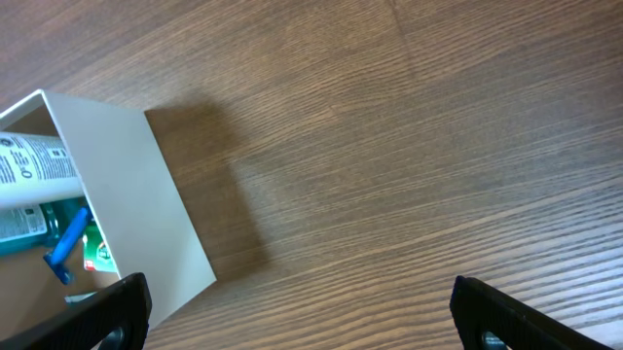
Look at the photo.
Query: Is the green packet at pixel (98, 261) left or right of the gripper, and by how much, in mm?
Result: Left 203 mm
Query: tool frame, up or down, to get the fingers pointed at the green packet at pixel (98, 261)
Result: Down
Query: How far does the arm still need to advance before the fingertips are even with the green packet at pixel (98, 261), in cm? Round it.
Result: 17 cm
